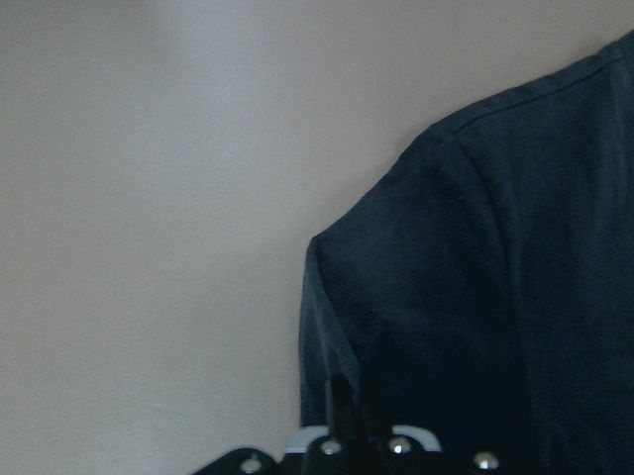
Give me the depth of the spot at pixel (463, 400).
0.205 metres.
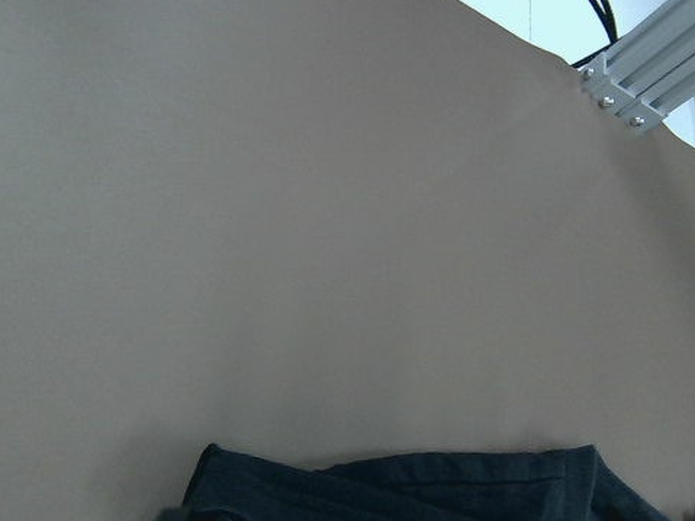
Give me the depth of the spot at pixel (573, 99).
0.492 metres.
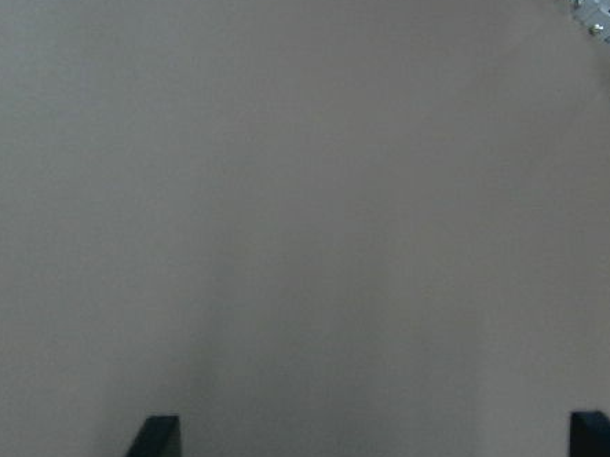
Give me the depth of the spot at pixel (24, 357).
0.219 metres.
